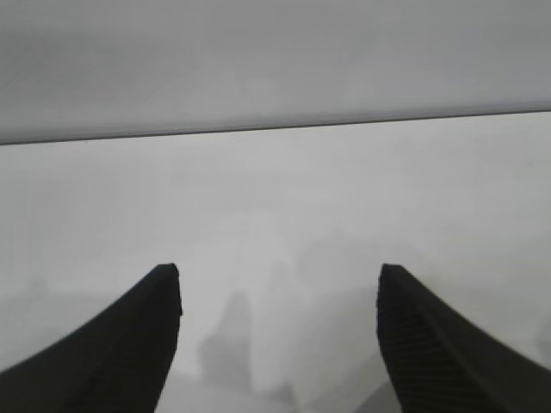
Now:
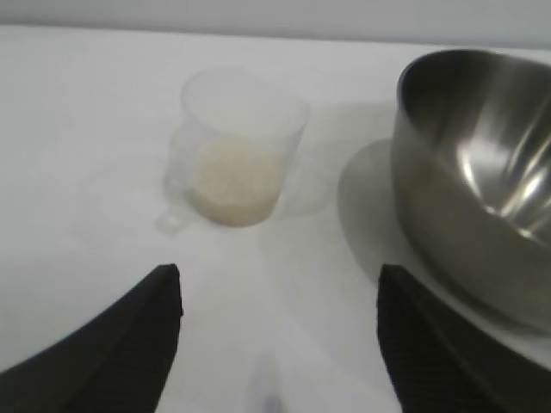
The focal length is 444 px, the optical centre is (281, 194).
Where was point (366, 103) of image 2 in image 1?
[359, 284]
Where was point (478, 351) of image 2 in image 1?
on the gripper
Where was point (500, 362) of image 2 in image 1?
on the gripper
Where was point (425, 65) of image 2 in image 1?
out of view
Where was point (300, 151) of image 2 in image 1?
out of view
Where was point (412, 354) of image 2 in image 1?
on the gripper
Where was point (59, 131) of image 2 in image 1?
out of view
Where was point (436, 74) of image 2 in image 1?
out of view
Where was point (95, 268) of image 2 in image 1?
out of view
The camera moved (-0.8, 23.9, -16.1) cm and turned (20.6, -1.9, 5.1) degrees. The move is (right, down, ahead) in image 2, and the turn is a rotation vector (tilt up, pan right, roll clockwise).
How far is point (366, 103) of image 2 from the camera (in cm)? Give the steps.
Same point in image 1: (359, 284)
Lens distortion: small
Corrected for the turn = (359, 284) rotated by (-20.6, 1.9, -5.1) degrees = (405, 463)
Shift in y = 463 − 103 = 360 px
Pixels from centre = 463 − 194 = 269 px
Depth = (focal length × move down − pixels from centre × move ahead) ÷ shift = (444 × 23.9 − 269 × (-16.1)) ÷ 360 = (10611.6 − (-4330.9)) ÷ 360 = 14942.5 ÷ 360 = 41.5 cm
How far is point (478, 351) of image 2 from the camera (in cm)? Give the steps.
Same point in image 1: it moves with the camera, so can't triangulate
Depth ≈ 8.0 cm
